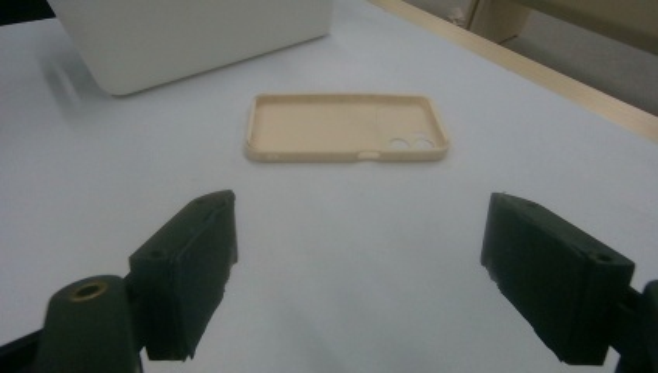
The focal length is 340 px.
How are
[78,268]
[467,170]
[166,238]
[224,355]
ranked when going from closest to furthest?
[166,238], [224,355], [78,268], [467,170]

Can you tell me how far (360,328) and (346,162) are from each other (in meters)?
0.131

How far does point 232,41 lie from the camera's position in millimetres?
336

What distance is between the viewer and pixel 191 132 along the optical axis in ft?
0.937

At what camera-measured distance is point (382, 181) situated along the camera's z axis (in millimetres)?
260

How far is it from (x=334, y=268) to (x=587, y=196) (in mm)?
208

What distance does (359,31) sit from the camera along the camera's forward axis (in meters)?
0.425

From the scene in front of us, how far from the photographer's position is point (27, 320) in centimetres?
18.0

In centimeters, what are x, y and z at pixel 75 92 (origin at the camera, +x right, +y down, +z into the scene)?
(-23.6, -8.9, 31.2)

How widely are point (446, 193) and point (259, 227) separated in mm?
140

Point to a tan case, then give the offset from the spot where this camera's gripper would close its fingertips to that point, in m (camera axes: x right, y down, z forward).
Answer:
[346, 126], offset (0.008, -0.062, 0.187)

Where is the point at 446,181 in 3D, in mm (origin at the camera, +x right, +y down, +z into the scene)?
(93, -5, 263)

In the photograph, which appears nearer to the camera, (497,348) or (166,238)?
(166,238)

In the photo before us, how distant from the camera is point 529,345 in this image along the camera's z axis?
18.4 centimetres

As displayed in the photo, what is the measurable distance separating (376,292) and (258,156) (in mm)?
138

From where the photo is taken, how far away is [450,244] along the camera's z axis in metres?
0.225

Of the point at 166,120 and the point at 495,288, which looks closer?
the point at 495,288

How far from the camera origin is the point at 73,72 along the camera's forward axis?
33.3 centimetres
